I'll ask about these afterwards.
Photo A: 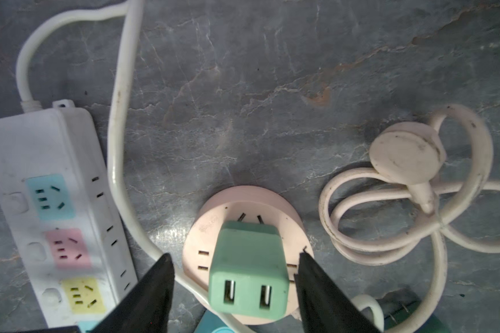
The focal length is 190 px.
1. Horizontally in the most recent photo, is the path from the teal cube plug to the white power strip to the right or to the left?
Left.
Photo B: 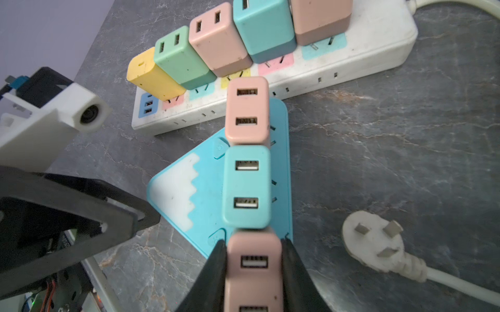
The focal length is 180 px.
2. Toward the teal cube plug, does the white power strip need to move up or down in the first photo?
Down.
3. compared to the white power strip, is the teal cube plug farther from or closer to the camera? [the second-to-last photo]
Closer.
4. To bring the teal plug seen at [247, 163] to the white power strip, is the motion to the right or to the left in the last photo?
Right.
